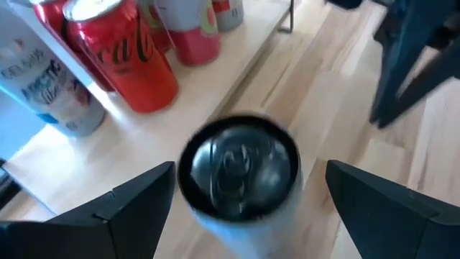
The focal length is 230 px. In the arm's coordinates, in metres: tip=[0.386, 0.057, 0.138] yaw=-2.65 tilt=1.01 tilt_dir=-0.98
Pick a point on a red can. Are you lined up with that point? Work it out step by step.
Red can: pixel (50, 11)
Spot straight below the gripper: (253, 172)
Gap right in the picture ≈ -0.179 m
Gap up in the picture ≈ 0.170 m
Picture right, in the arm's axes = (cos(yaw), sin(yaw)) = (cos(-2.65), sin(-2.65)) = (-0.882, -0.472)
Picture up, in the arm's axes = (-sin(yaw), cos(yaw)) = (0.472, -0.882)
Move = gap right × picture right + gap up × picture up = -0.179 × (-0.882, -0.472) + 0.170 × (0.472, -0.882) = (0.238, -0.065) m
Target = tip + move = (0.386, 0.057) + (0.238, -0.065) = (0.624, -0.008) m
Length of the move = √(0.238² + (-0.065)²) = 0.247 m
Lined up (within 0.02 m)? 0.247 ≥ 0.02, so no
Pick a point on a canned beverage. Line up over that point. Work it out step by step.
Canned beverage: pixel (39, 81)
Spot straight below the gripper: (253, 172)
Gap right in the picture ≈ -0.193 m
Gap up in the picture ≈ 0.115 m
Picture right, in the arm's axes = (cos(yaw), sin(yaw)) = (cos(-2.65), sin(-2.65)) = (-0.882, -0.472)
Picture up, in the arm's axes = (-sin(yaw), cos(yaw)) = (0.472, -0.882)
Move = gap right × picture right + gap up × picture up = -0.193 × (-0.882, -0.472) + 0.115 × (0.472, -0.882) = (0.225, -0.010) m
Target = tip + move = (0.386, 0.057) + (0.225, -0.010) = (0.611, 0.047) m
Length of the move = √(0.225² + (-0.010)²) = 0.225 m
Already lined up (within 0.02 m)? 0.225 ≥ 0.02, so no
